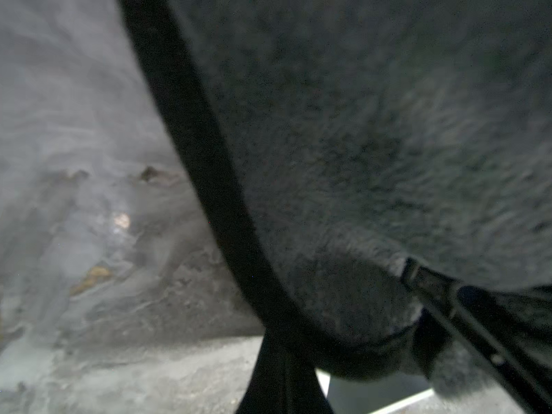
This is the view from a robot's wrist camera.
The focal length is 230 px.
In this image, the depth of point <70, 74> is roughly 52 mm.
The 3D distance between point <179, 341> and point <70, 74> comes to 81 mm.
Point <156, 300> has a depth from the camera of 78 mm.
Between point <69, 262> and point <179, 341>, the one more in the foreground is point <69, 262>.
